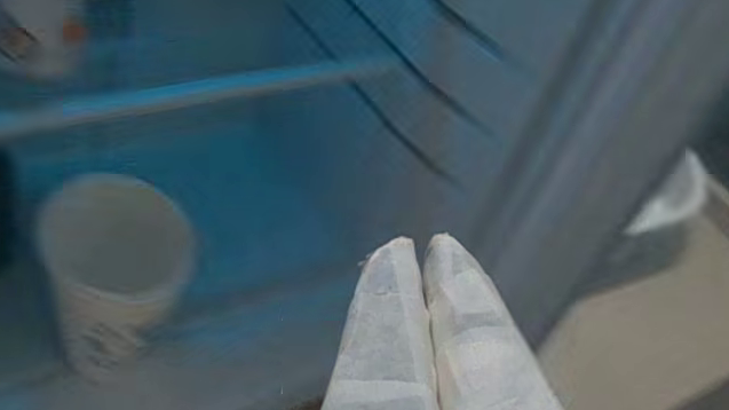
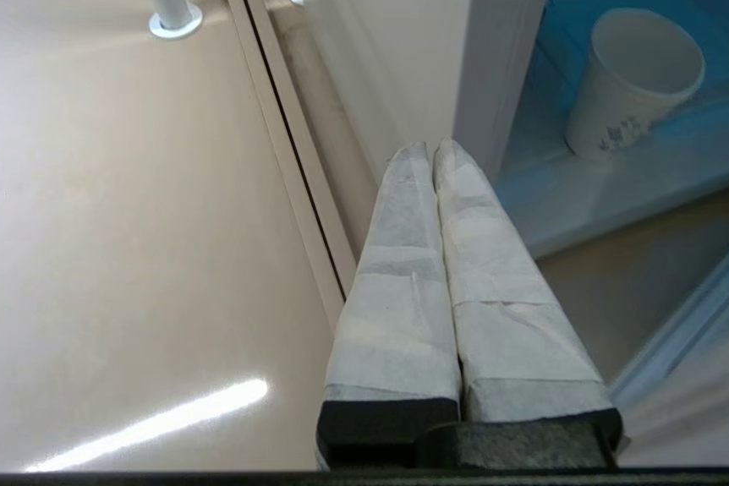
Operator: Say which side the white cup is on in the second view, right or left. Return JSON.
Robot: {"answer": "right"}
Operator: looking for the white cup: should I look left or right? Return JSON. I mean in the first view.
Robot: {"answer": "left"}
